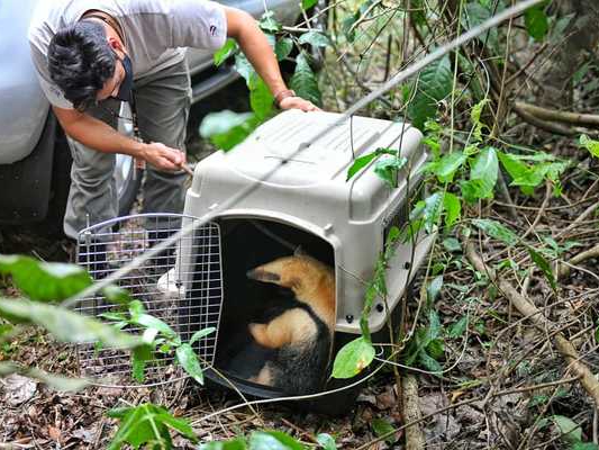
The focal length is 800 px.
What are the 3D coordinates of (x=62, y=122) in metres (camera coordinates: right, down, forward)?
(-0.85, -0.37, 2.87)

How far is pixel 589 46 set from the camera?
3.89 metres

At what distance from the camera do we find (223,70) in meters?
4.36

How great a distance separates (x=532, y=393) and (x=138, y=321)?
123 centimetres

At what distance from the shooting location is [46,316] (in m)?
0.95

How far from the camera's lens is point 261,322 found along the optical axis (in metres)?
2.73

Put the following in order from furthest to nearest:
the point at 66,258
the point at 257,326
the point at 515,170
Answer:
the point at 66,258
the point at 257,326
the point at 515,170

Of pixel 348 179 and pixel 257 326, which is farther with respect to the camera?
pixel 257 326

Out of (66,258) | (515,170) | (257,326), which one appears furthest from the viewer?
(66,258)

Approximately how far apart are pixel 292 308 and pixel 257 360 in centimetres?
22

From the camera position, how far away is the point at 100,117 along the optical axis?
10.1 ft

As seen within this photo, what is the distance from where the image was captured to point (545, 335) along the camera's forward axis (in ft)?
7.87

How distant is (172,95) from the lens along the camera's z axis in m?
3.37

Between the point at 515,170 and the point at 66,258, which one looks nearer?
the point at 515,170

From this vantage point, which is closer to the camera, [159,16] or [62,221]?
[159,16]

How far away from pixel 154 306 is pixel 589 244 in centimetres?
180

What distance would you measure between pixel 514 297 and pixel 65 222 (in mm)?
1826

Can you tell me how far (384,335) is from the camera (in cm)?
261

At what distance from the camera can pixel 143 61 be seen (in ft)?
10.2

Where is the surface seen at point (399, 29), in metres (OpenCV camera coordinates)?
(0.61, -1.18, 4.85)

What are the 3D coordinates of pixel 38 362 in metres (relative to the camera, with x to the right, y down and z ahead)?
(-0.96, 0.51, 2.95)

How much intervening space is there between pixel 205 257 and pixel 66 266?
1.55 metres

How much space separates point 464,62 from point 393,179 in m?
1.02
